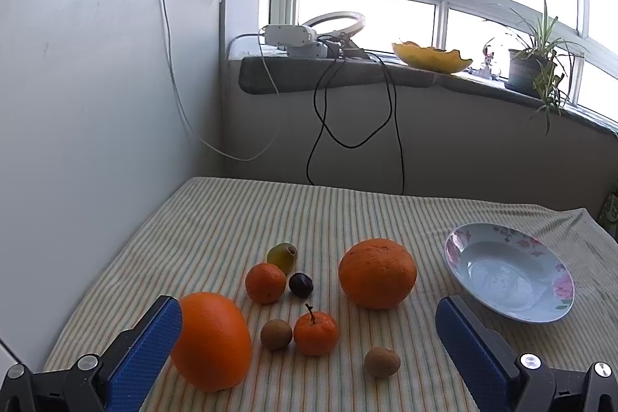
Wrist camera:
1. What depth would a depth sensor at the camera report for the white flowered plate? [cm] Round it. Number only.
31
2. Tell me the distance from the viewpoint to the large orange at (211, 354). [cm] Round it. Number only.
18
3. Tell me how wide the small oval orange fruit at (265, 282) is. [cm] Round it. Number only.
4
